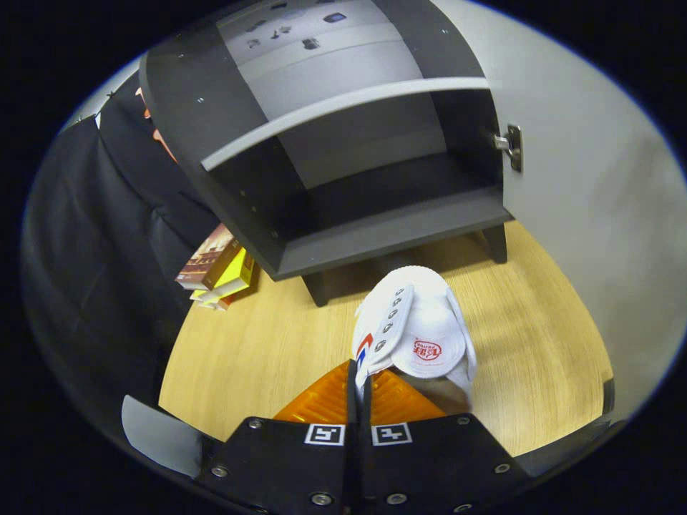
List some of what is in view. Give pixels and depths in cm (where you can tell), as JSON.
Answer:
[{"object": "dark grey shoe cabinet", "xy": [353, 237], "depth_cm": 33.5}, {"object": "black cloth wall", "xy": [103, 237]}, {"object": "wooden floor", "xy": [268, 357], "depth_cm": 37.8}, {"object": "white shoe", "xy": [414, 332]}, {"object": "metal hinge", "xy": [511, 146], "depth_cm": 17.9}]

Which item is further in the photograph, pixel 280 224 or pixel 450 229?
pixel 280 224

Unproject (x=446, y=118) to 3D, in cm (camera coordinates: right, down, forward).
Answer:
(20.4, -33.5, 36.8)

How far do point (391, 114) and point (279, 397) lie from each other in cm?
67.1

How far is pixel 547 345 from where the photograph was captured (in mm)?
201

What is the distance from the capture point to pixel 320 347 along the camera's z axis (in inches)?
14.07

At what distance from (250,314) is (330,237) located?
0.289 metres

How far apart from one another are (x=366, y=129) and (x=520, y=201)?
391 mm

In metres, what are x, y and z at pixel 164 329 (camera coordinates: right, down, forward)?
(-0.884, 0.383, 0.841)

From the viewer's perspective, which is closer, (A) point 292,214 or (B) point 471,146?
(B) point 471,146

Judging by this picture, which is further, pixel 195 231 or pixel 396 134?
pixel 195 231

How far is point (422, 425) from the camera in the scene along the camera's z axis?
61 mm

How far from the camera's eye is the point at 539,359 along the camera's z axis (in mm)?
194

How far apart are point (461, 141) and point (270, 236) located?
0.400 metres

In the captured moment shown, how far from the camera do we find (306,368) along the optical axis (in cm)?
33.6

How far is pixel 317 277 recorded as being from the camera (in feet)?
1.308

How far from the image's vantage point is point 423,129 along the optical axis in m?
0.445

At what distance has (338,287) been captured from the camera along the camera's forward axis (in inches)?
17.35
